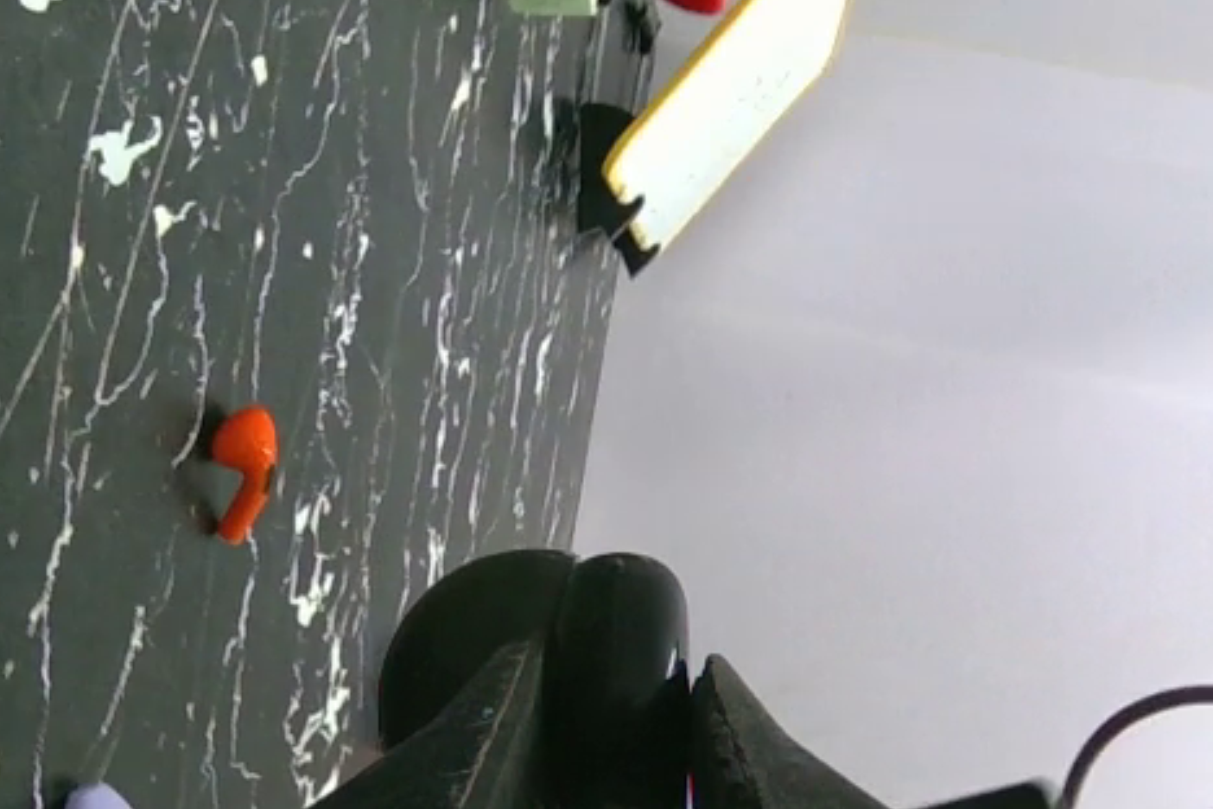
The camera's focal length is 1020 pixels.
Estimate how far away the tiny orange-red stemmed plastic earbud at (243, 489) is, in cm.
24.3
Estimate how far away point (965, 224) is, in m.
0.821
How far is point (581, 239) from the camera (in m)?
0.634
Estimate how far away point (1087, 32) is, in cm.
78.5
